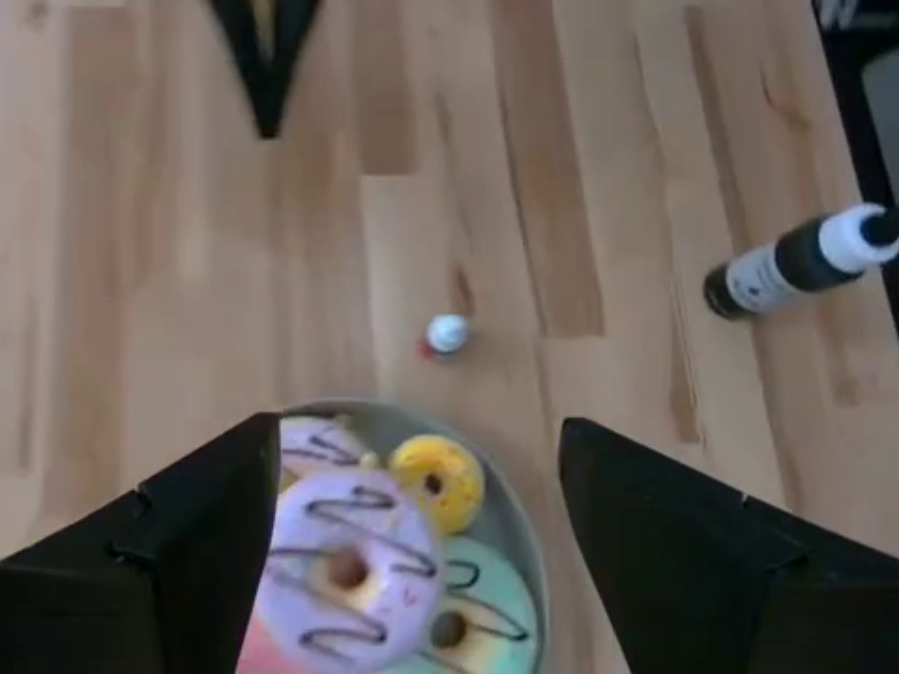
The larger dark bottle seen at (802, 263) - right of the hand or not?
Yes
If the end effector travels 10 inches straight along where it's pointed, does it stop short of the larger dark bottle seen at (802, 263)?
No
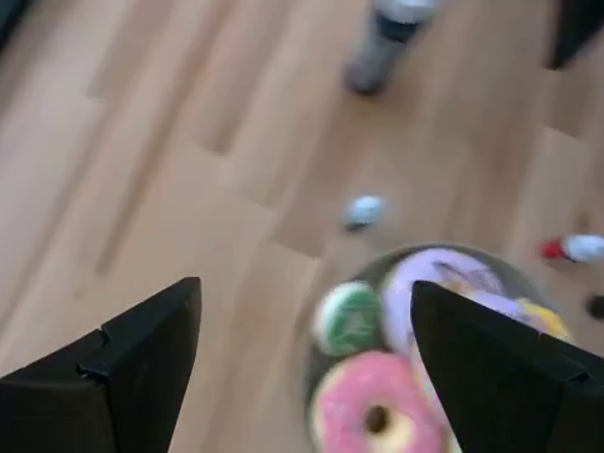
The plate seen at (325, 379) - right of the hand or not?
Yes
If the end effector travels 7 inches straight along where it's pointed, does it stop short of the plate seen at (325, 379)?
No
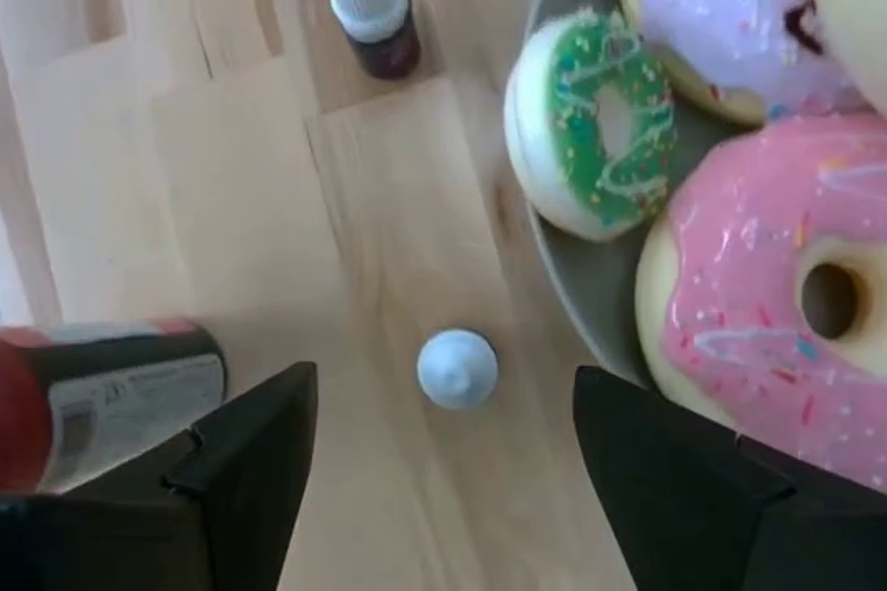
The pink doughnut - right of the hand or not?
Yes
